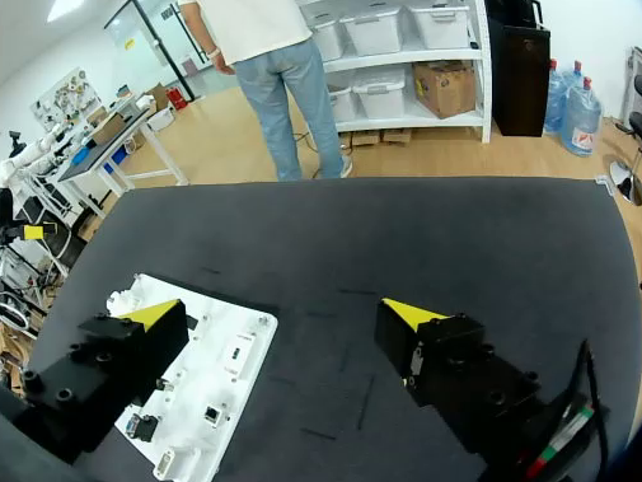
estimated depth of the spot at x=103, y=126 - 129.2 cm
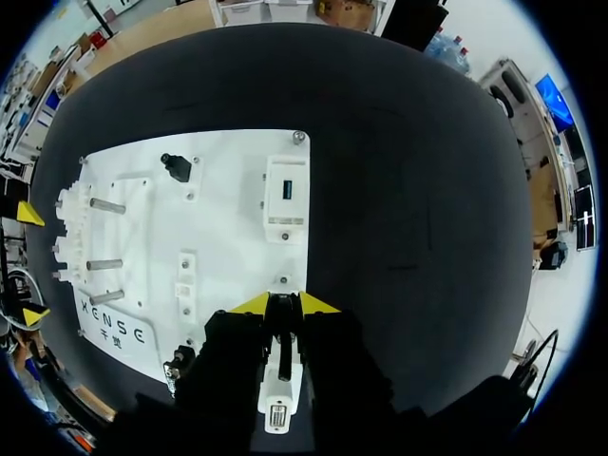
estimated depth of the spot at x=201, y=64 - 16.9 cm
